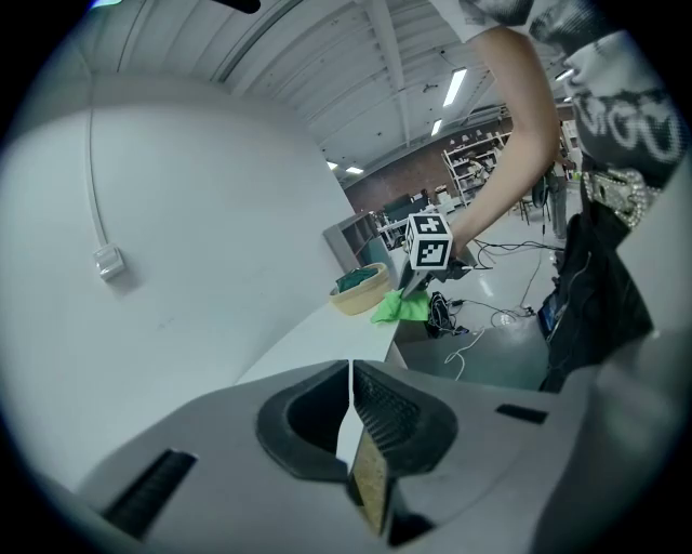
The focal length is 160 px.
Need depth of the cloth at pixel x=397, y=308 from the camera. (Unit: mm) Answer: 386 mm
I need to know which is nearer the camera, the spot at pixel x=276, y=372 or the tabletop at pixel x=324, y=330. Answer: the spot at pixel x=276, y=372
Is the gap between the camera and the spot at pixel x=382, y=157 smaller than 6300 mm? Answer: yes
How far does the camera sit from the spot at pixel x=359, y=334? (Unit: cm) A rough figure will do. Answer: 42 cm
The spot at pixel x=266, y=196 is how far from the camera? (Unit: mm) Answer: 836 mm
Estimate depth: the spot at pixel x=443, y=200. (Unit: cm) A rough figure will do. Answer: 418 cm
